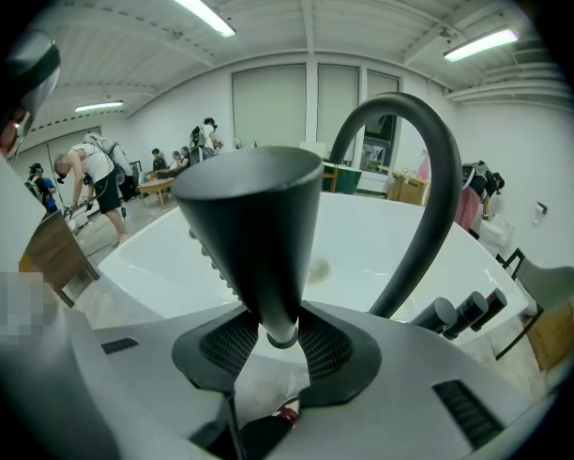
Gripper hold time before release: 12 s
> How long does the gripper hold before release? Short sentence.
It holds for 12 s before release.
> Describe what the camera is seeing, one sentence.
A wide-angle gripper view shows a black cone-shaped object held between dark jaws over a white tub with a curved black spout, with several people working around a white room behind it.
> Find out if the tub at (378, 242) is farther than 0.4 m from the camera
Yes
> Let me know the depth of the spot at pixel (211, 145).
2.08 m
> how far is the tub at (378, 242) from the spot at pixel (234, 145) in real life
2.99 m
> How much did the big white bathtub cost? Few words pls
Can't tell from the photo
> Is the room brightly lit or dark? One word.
Bright
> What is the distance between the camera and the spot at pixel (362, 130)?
2.09 m
